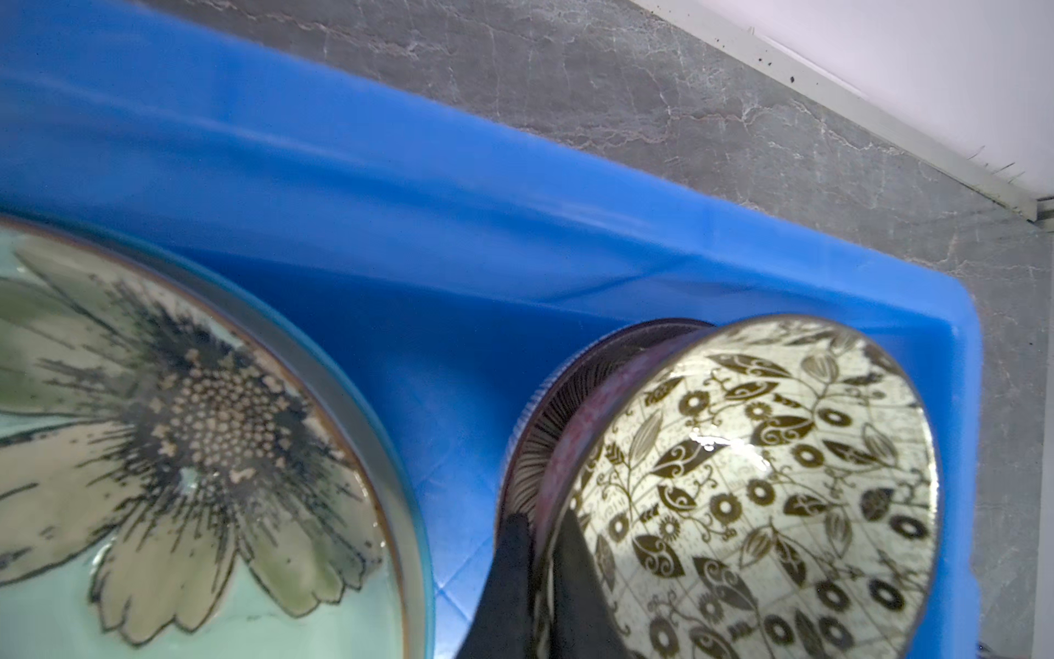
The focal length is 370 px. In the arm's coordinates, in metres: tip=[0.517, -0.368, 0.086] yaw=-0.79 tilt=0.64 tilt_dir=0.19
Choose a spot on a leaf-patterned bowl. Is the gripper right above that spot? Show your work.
Leaf-patterned bowl: pixel (741, 468)
Where the gripper would land: (474, 468)
Error right in the picture: about 0.085 m
Error up in the picture: about 0.005 m
Picture right, in the arm's axes = (cos(yaw), sin(yaw)) = (cos(-0.79), sin(-0.79)) = (0.704, -0.710)
Picture up, in the arm's axes = (-sin(yaw), cos(yaw)) = (0.710, 0.704)
Move = error right * picture right + error up * picture up = 0.085 * (0.704, -0.710) + 0.005 * (0.710, 0.704) = (0.063, -0.057) m
New position = tip + move = (0.517, -0.368) + (0.063, -0.057) = (0.580, -0.425) m
Distance to move = sqrt(0.063^2 + (-0.057)^2) = 0.085 m
Lined up (within 0.02 m)? 0.085 >= 0.02, so no
